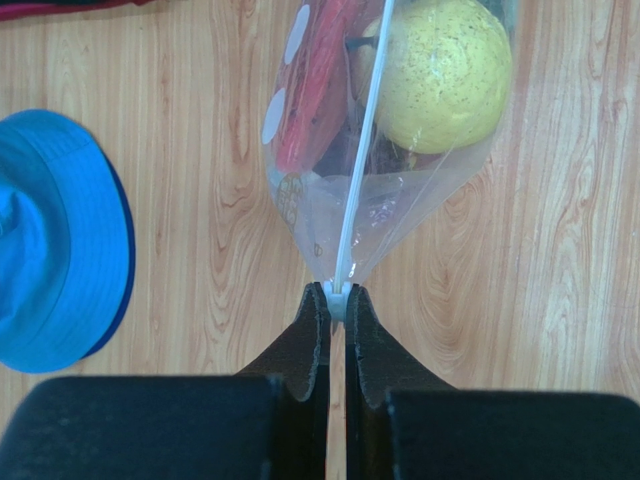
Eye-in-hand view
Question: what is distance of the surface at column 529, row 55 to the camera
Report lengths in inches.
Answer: roughly 12.7 inches

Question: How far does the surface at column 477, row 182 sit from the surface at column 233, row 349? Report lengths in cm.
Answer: roughly 26.3 centimetres

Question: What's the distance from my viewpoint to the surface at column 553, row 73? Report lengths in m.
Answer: roughly 0.318 metres

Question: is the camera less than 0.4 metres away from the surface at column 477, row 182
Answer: yes

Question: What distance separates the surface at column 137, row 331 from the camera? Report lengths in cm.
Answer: roughly 43.8 centimetres

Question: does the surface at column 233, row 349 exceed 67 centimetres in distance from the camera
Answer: no

